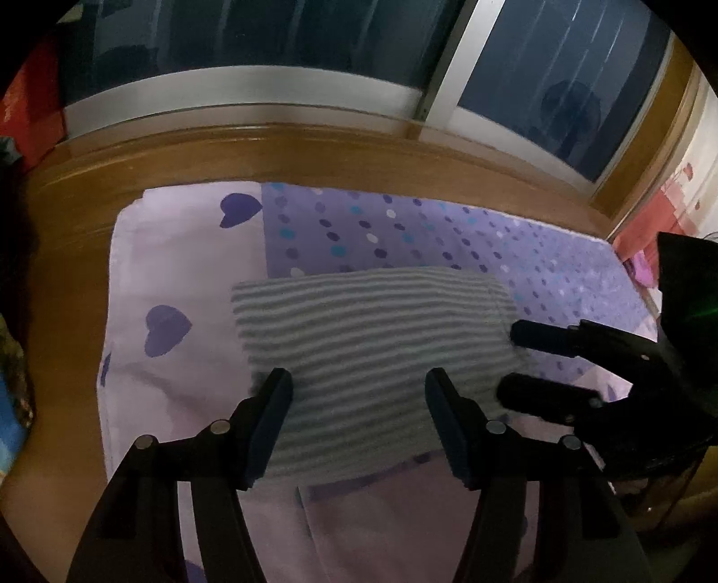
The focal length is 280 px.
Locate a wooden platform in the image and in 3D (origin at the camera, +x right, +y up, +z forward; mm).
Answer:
[291,153], at (-63, 140, 226)

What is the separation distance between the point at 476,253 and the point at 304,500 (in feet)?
0.963

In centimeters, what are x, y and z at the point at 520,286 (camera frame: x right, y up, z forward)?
(19.4, 1.9, 29.1)

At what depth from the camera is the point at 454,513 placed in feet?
0.443

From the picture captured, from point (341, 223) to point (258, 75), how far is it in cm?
23.0

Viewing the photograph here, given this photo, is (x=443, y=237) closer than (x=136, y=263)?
No

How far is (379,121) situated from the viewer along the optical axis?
313 millimetres

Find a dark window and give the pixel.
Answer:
(561, 81)

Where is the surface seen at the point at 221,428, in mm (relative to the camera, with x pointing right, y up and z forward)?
(-42, -39, 71)

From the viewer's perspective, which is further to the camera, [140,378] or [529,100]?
[529,100]

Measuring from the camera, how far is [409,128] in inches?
12.64

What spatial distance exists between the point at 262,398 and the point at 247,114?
31.2cm

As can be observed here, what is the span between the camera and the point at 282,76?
0.806 feet

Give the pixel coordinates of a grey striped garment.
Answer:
[368,345]

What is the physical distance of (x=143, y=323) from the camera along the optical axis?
0.499 feet

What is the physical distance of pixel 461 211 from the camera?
33.3cm

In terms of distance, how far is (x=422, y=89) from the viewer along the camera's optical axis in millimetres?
305

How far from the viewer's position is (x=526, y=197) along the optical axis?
0.374 metres

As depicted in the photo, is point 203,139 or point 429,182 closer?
point 203,139

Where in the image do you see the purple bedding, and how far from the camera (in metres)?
(448, 242), 0.291 metres

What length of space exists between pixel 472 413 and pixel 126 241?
27.3 centimetres
